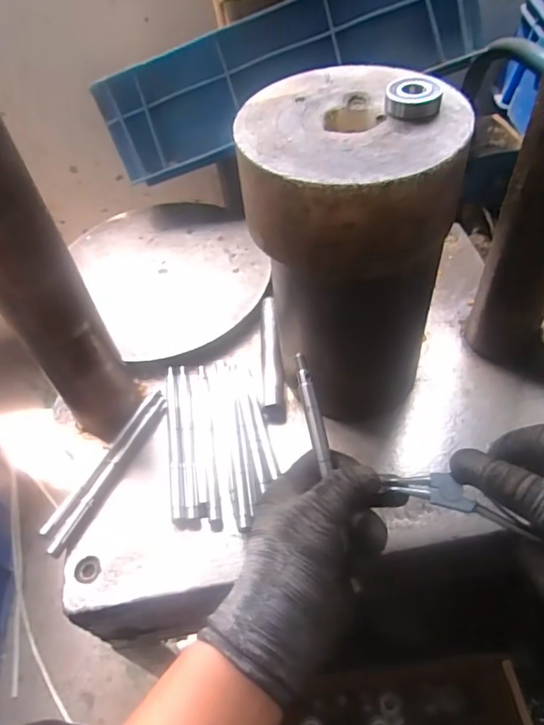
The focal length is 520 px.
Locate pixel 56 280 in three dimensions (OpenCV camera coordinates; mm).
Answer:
(-156, -59, 373)

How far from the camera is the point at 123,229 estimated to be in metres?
0.650

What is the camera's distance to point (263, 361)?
508 millimetres

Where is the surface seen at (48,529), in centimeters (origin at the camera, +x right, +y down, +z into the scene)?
(-18.3, 13.6, 42.1)

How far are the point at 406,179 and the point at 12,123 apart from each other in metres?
0.764

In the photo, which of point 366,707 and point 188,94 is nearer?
point 188,94

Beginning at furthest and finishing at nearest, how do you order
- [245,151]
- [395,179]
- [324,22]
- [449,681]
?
[449,681] → [324,22] → [245,151] → [395,179]

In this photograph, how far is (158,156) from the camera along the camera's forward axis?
1.961 feet

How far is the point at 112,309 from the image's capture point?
562 mm

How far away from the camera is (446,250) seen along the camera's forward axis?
1.989 feet

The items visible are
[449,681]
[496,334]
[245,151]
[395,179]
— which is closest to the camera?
[395,179]

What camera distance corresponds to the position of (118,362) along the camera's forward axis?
1.520 ft

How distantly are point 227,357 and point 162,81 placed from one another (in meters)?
0.312

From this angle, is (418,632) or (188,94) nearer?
(188,94)

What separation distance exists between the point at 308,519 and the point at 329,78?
0.294m

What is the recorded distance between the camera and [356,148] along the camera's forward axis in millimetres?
302

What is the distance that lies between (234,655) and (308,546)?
68 mm

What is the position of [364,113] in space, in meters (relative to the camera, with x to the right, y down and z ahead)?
(0.059, -0.161, 0.333)

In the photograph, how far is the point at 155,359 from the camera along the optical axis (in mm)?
531

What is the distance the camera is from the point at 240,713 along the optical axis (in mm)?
276

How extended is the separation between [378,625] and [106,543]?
44.8 centimetres

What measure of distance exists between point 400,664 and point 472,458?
512 millimetres
